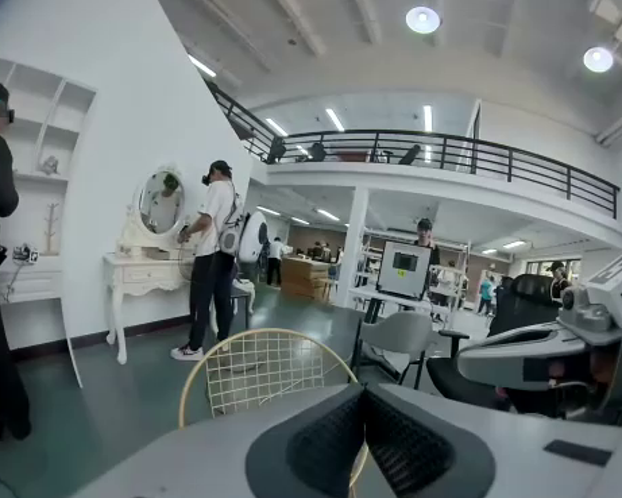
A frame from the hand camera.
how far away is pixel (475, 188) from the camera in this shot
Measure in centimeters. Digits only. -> 265.9
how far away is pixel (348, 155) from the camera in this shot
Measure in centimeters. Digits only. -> 414.0
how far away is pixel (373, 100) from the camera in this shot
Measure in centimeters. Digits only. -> 487.7
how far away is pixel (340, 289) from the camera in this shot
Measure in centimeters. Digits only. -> 356.8
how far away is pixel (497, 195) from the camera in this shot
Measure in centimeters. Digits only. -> 246.3
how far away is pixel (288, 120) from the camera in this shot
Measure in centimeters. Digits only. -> 666.7
